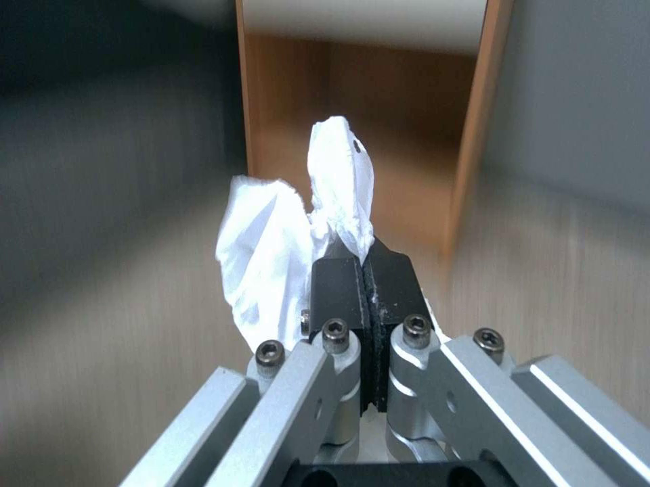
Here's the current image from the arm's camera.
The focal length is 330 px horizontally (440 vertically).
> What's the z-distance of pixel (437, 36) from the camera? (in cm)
44.4 cm
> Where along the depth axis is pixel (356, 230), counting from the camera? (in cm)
13.3 cm
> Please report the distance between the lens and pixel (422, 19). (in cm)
44.4 cm
